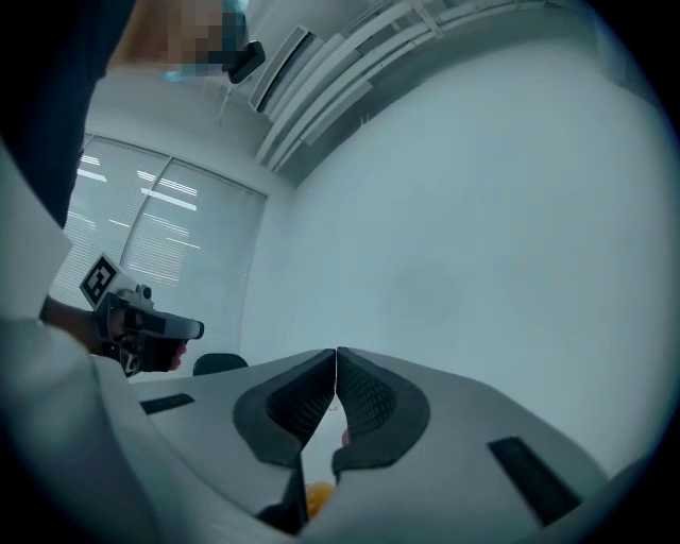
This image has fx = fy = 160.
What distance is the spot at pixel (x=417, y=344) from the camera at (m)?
0.487 metres
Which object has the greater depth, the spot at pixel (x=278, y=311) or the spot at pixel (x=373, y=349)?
The spot at pixel (x=278, y=311)
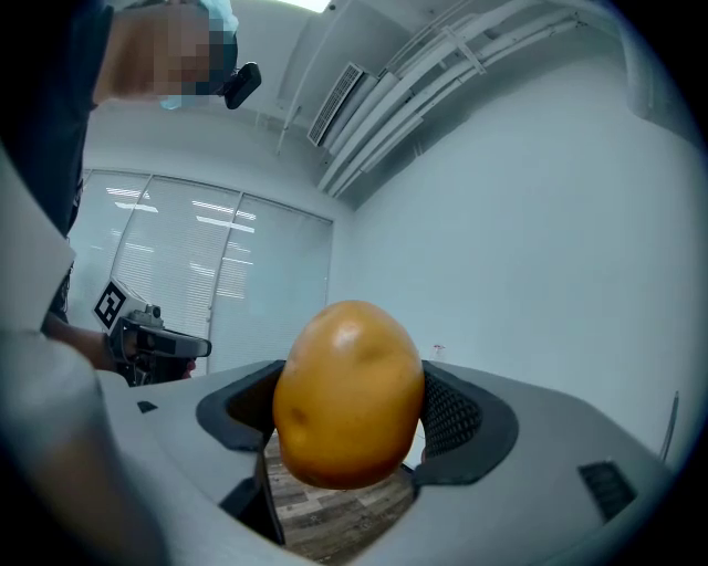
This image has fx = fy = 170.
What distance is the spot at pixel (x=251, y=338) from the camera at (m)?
1.332 metres
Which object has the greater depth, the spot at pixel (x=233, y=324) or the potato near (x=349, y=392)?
The spot at pixel (x=233, y=324)
